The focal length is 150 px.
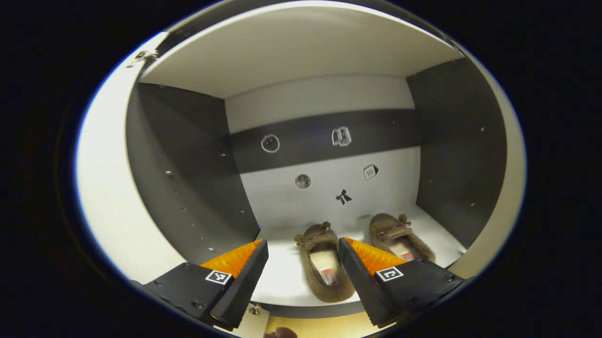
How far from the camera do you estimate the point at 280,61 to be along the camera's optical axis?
191 mm

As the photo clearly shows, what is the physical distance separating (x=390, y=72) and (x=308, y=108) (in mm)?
243

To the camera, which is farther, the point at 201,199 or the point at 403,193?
the point at 403,193

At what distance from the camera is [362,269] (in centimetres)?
7.8

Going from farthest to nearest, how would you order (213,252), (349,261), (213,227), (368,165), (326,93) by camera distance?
(368,165) > (326,93) > (213,227) > (213,252) > (349,261)

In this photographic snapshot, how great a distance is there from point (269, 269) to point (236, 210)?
0.173m

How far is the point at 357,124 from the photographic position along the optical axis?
31.7 centimetres

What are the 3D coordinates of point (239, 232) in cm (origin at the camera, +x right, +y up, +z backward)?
(-14.1, -15.9, -29.7)

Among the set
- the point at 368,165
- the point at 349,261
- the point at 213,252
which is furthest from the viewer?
the point at 368,165

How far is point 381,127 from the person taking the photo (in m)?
0.315

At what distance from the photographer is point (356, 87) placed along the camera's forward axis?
291 mm

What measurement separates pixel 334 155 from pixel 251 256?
0.293 meters

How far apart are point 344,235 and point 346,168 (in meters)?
0.196

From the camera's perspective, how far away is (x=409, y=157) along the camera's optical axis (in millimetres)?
331

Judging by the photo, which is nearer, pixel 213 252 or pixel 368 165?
pixel 213 252

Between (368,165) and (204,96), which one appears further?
(368,165)

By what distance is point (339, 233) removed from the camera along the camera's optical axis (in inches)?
14.07

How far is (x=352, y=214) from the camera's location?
38.5 centimetres

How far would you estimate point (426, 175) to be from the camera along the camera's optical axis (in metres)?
0.301

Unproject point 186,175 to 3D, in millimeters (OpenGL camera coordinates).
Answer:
(-176, -9, -185)

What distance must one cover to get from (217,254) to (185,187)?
144mm

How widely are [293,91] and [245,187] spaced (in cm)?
29.9

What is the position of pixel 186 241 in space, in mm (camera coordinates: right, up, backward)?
(-158, -111, -139)
